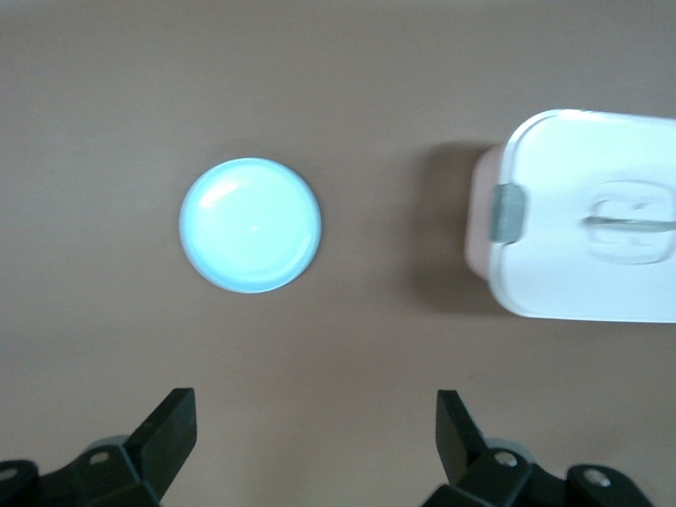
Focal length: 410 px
Euclidean distance to the blue plate at (249,226) from fingertips:
0.44 m
